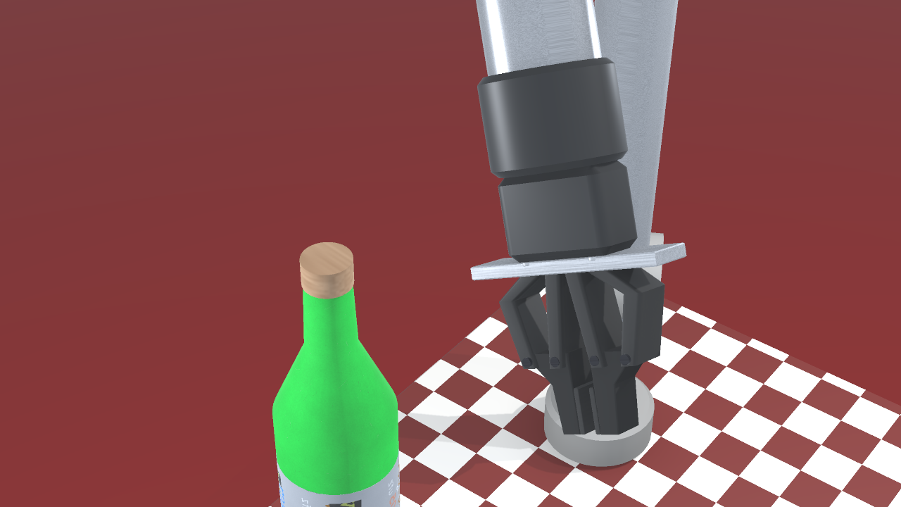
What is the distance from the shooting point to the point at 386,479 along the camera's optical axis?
3.022 ft

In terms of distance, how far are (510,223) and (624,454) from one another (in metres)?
0.52

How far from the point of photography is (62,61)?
3.19m

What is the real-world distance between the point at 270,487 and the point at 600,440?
3.937 feet

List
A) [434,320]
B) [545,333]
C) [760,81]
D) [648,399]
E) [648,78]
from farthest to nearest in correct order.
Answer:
[760,81], [434,320], [648,399], [648,78], [545,333]

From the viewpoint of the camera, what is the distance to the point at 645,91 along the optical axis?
90.5cm

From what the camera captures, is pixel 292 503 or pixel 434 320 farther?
pixel 434 320

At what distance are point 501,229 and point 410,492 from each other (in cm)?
164.1

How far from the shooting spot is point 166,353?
246.5cm

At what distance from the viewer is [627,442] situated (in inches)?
43.99

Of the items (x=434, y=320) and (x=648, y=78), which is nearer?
(x=648, y=78)

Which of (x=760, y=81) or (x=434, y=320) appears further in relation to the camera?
(x=760, y=81)

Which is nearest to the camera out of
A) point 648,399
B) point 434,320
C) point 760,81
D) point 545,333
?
point 545,333

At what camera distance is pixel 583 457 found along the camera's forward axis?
112.4 cm

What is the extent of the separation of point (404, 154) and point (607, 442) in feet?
6.08

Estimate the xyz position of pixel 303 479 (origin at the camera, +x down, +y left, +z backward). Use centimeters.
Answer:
(13.5, 8.9, -90.5)

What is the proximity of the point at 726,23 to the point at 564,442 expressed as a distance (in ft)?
7.74

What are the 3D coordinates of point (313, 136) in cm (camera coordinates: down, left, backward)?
(-23.1, 27.0, -297.2)

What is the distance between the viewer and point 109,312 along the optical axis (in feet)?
8.35

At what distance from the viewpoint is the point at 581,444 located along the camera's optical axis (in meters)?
1.12

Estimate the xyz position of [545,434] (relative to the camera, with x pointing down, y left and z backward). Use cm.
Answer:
(13.8, -7.3, -115.1)

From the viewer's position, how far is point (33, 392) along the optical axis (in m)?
2.39

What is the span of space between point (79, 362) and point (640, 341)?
1.96 meters
